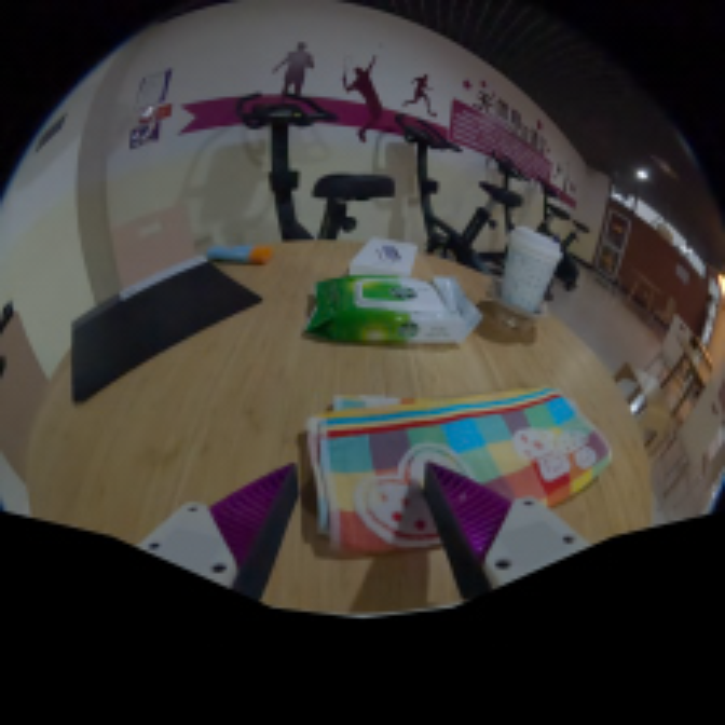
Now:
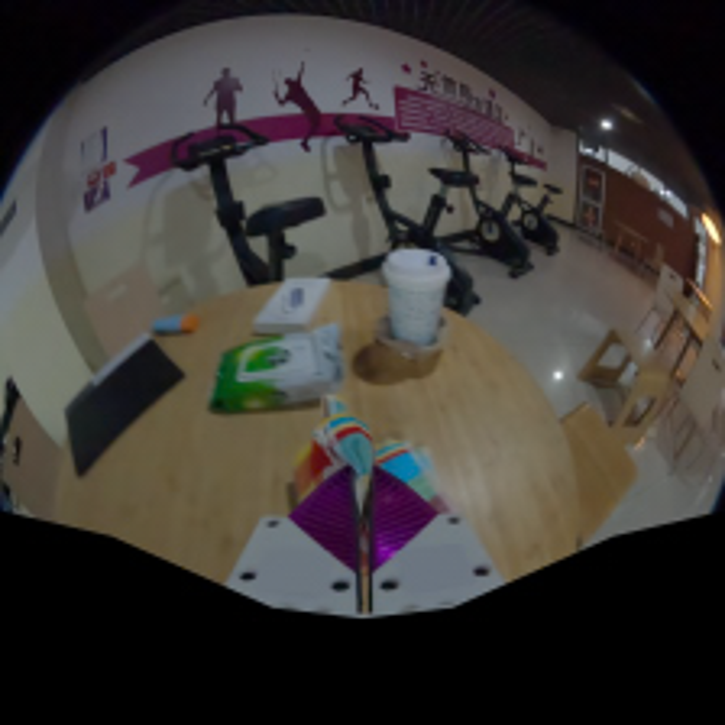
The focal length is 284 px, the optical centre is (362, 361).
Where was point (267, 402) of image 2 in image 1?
[390, 335]
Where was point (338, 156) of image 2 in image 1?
[389, 154]
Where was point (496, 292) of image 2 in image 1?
hidden
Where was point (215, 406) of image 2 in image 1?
[315, 332]
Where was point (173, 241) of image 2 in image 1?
[212, 198]
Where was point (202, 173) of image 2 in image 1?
[259, 136]
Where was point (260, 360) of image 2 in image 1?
[381, 291]
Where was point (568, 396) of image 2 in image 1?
hidden
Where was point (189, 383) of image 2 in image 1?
[268, 308]
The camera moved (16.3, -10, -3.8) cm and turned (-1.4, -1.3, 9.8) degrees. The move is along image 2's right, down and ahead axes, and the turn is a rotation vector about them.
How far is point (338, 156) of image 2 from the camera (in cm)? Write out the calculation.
Same point in image 1: (389, 154)
Lens distortion: too large to triangulate
Depth by eye ≈ 175.3 cm
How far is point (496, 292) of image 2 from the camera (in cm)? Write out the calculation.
Same point in image 1: hidden, so can't triangulate
Depth by eye ≈ 221.1 cm
